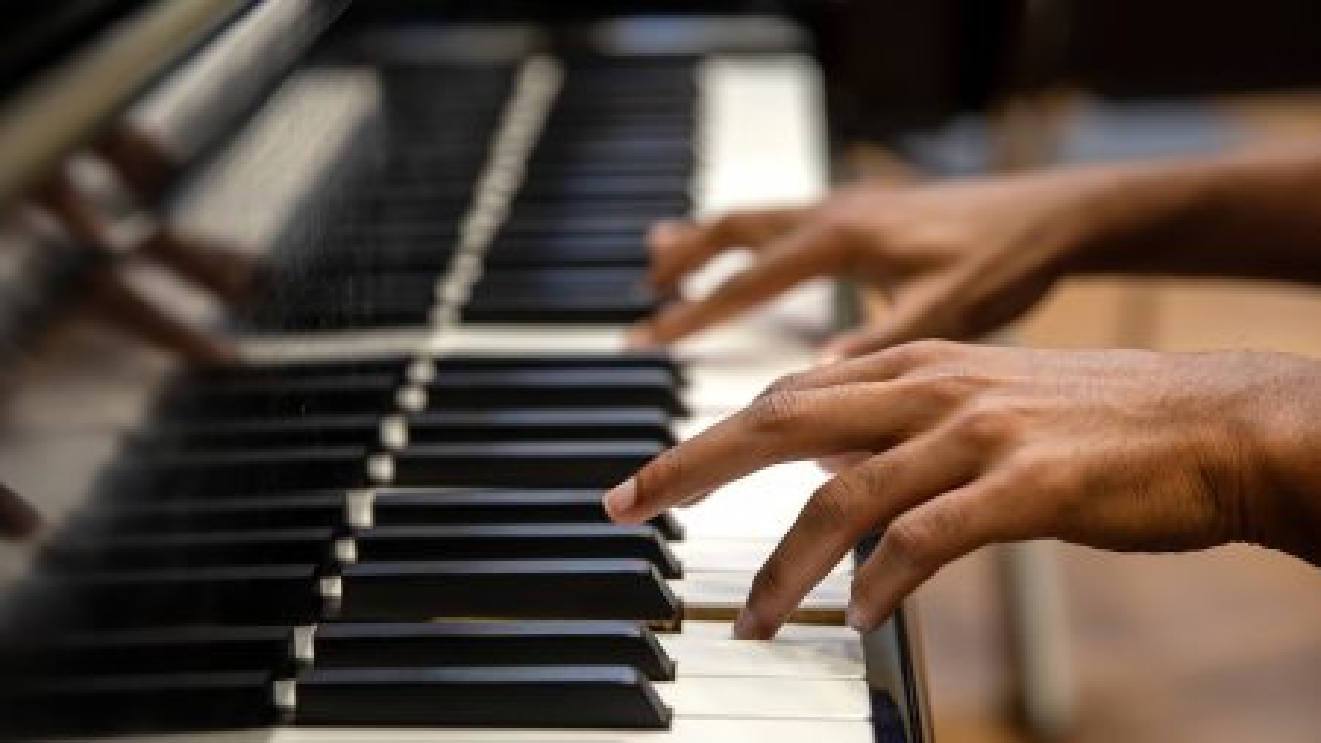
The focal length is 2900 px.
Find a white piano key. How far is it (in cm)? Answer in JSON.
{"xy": [767, 697], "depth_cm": 72.2}
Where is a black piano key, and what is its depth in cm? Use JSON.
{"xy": [482, 697], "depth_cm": 70.8}
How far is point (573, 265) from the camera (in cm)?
102.9
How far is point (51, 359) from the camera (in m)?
0.621
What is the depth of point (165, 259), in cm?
68.3
